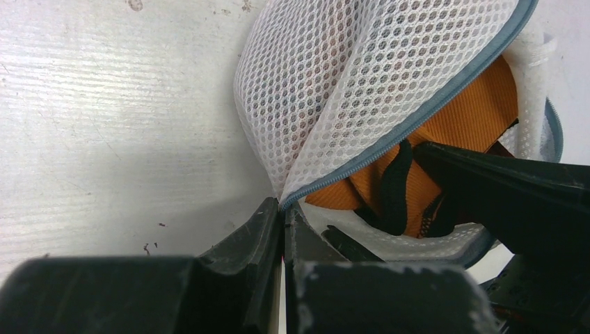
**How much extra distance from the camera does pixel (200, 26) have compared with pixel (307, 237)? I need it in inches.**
roughly 3.0 inches

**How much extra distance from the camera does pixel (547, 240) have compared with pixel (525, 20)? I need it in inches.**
roughly 1.0 inches

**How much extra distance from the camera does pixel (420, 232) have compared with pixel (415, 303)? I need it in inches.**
roughly 5.5 inches

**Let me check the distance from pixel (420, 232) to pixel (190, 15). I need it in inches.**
roughly 7.0 inches

